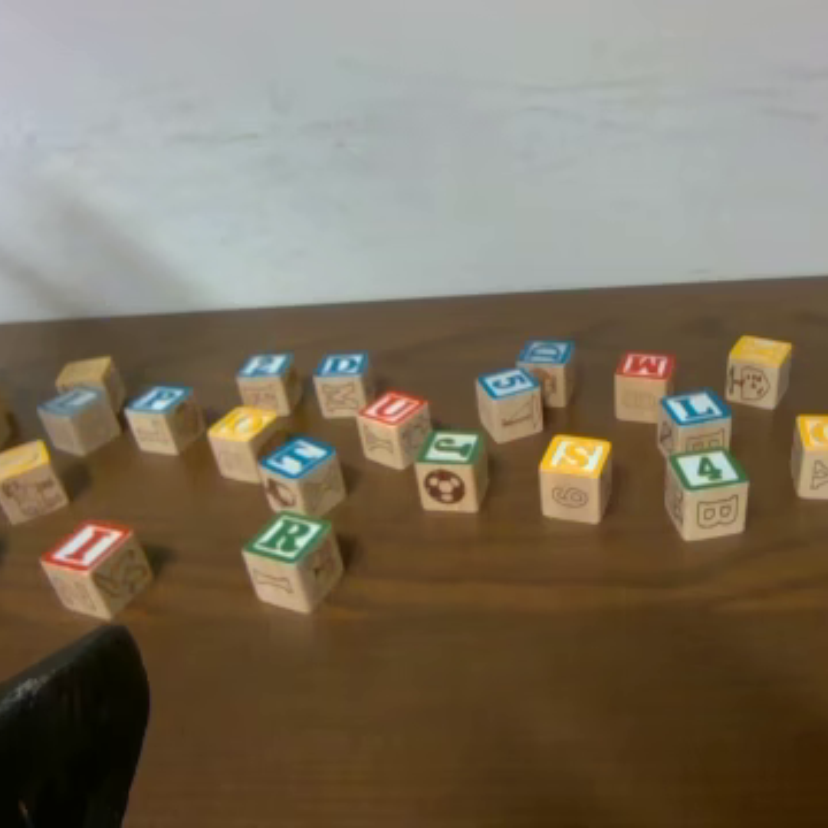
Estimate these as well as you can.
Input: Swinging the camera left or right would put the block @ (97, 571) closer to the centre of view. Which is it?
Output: left
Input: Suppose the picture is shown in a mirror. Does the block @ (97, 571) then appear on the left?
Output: no
